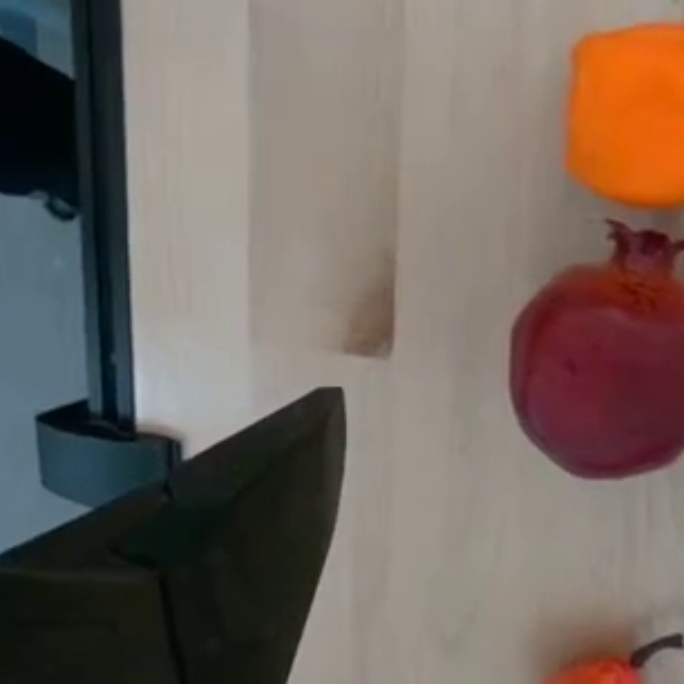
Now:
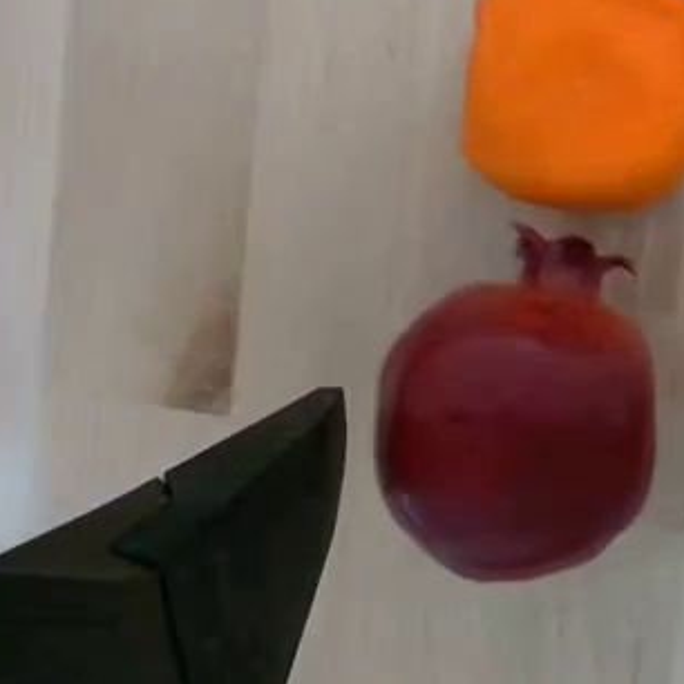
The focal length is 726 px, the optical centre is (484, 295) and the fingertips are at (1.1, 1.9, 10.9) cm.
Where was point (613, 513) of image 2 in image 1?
out of view
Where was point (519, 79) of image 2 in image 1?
[608, 113]
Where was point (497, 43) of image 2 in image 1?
[591, 86]
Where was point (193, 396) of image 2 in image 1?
[364, 345]
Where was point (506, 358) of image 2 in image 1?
[603, 325]
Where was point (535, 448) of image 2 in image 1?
[625, 388]
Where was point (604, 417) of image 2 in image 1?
[676, 368]
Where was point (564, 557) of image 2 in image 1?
[647, 463]
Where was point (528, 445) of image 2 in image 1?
[620, 387]
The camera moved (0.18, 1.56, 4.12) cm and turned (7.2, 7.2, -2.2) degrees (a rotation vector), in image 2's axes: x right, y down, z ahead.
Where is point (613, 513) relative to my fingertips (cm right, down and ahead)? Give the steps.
Same point in image 1: out of view, so can't triangulate
Depth by eye ~ 10.2 cm
Right of the camera = (x - centre x) * depth / focal length = (613 - 484) * 10.2 / 726 = 1.8 cm
Down from the camera = (y - centre y) * depth / focal length = (513 - 295) * 10.2 / 726 = 3.1 cm
From the fingertips = (right, down, depth) - fingertips = (1.8, 3.1, 10.2) - (1.1, 1.9, 10.9) = (0.7, 1.2, -0.7) cm
Between the fingers? yes
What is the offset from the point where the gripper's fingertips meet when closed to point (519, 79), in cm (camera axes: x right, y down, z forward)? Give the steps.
Same point in image 1: (608, 113)
Lens distortion: small
With the camera's turn undone = (608, 113) rotated by (-7.2, -7.2, 2.2) degrees = (519, 212)
Shift in y = 212 - 79 = 133 px
Pixels from centre = 212 - 295 = -83 px
Depth = (focal length * move down - pixels from centre * move ahead) / shift = (726 * 1.56 - (-83) * 4.12) / 133 = (1132.56 - (-341.96)) / 133 = 1474.52 / 133 = 11.1 cm
Right of the camera = (x - centre x) * depth / focal length = (519 - 484) * 11.1 / 726 = 0.5 cm
Down from the camera = (y - centre y) * depth / focal length = (79 - 295) * 11.1 / 726 = -3.3 cm
From the fingertips = (right, down, depth) - fingertips = (0.5, -3.3, 11.1) - (1.1, 1.9, 10.9) = (-0.6, -5.2, 0.2) cm
Between the fingers? no
